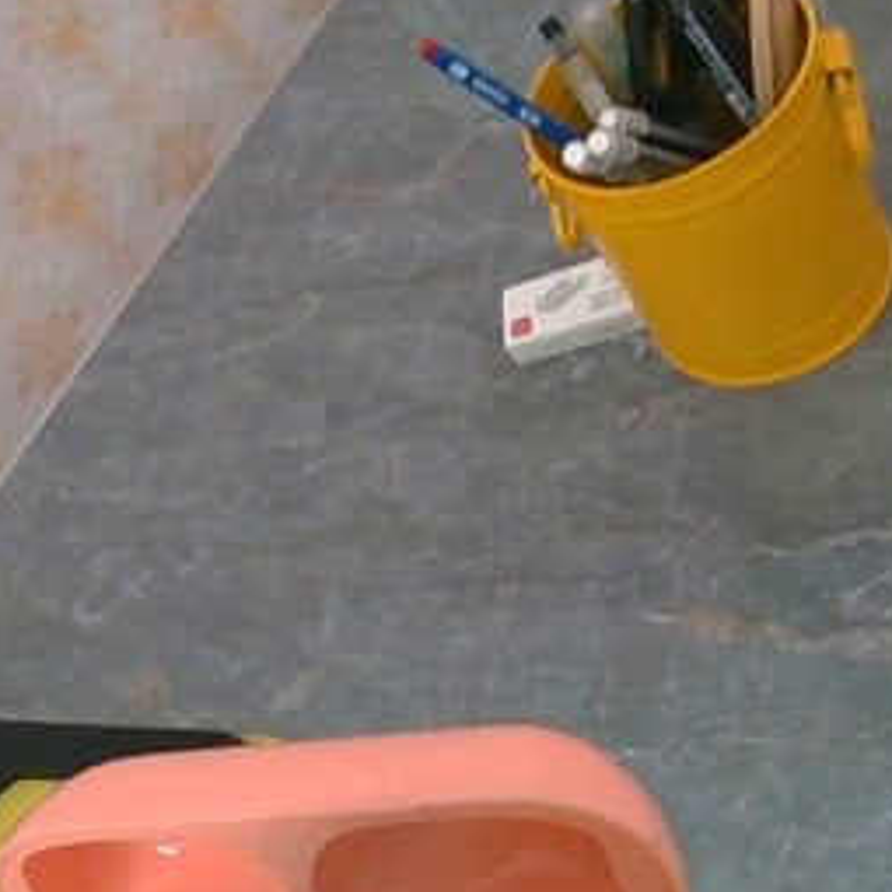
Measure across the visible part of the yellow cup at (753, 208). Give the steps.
Physical span ≈ 8.5 cm
Edge pixels: (621, 276), (867, 151)
Span in the image = sqrt((867 - 621)^2 + (276 - 151)^2) = 276 px
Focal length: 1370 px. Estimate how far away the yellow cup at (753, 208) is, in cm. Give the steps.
Depth = focal length * physical span / span in the image = 1370 * 8.5 / 276 = 42.2 cm
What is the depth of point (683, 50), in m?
0.452
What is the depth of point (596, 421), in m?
0.526
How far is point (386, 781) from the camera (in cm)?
10.8
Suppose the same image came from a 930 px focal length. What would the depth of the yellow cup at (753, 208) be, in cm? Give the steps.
Depth = focal length * physical span / span in the image = 930 * 8.5 / 276 = 28.6 cm
